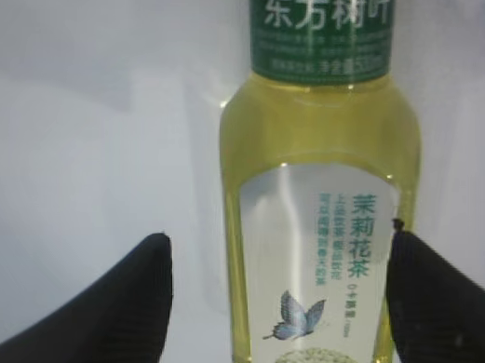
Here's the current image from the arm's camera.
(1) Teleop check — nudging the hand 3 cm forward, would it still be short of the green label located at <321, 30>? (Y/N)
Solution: N
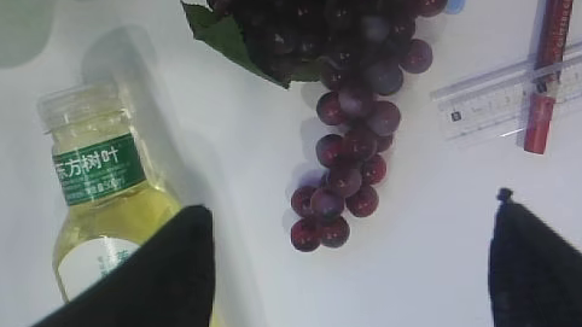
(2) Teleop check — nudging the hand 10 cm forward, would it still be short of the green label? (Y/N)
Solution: Y
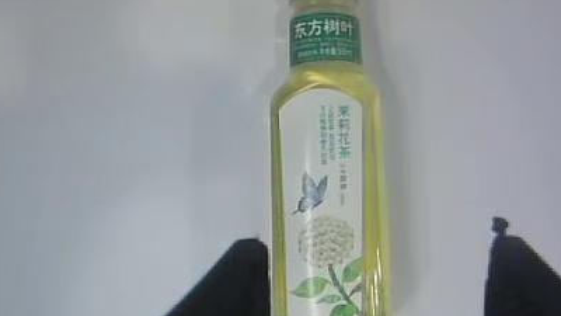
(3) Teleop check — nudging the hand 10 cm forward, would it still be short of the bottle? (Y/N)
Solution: Y
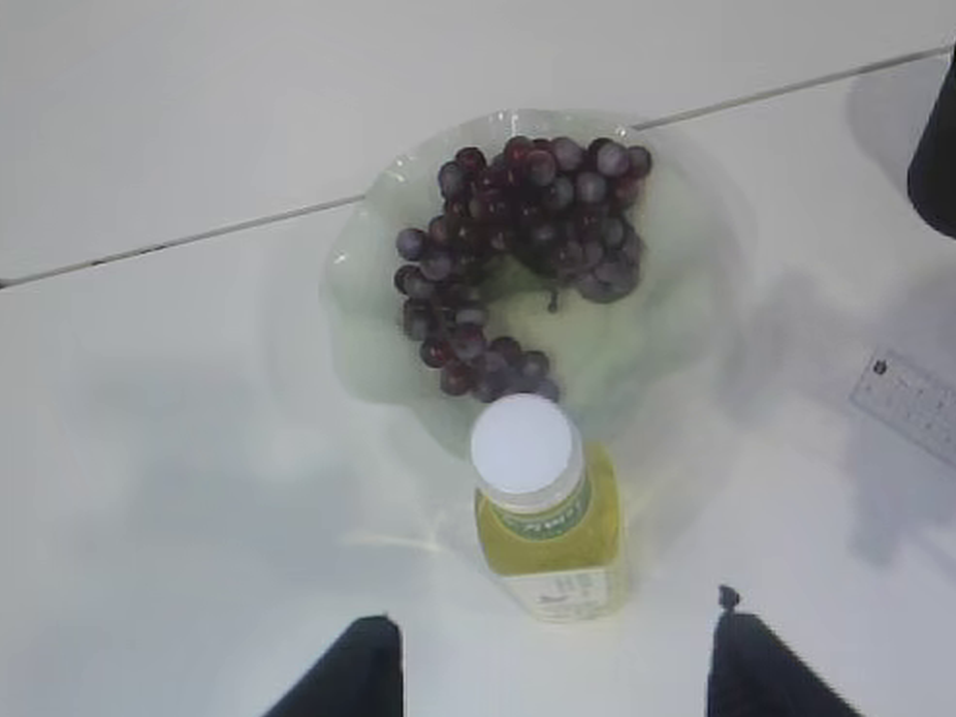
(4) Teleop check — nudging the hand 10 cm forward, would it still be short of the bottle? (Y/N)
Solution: Y
